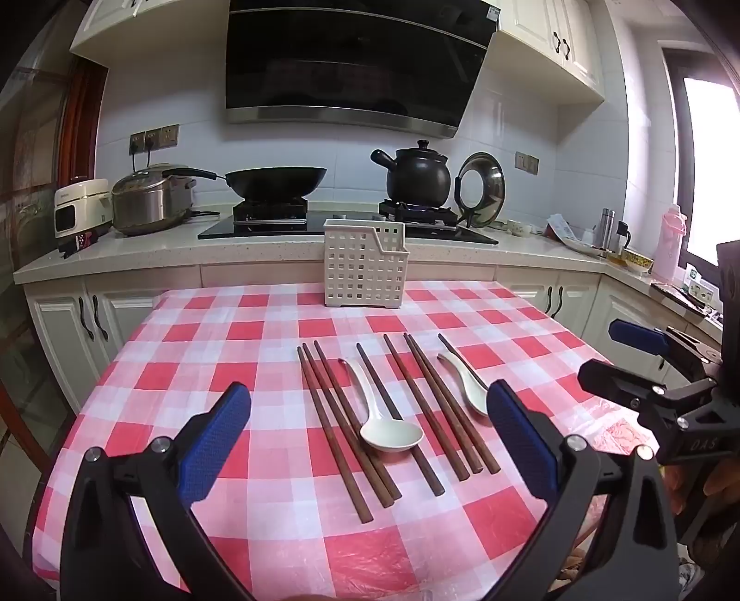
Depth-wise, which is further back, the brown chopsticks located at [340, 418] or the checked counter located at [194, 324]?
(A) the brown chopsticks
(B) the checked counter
B
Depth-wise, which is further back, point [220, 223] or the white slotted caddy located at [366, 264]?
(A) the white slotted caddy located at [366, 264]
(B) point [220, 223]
B
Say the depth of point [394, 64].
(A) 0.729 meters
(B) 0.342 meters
A
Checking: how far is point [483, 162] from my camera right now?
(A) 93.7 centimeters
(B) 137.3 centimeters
A
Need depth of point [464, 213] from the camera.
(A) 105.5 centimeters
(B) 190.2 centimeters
A
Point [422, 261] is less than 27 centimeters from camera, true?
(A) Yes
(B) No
B
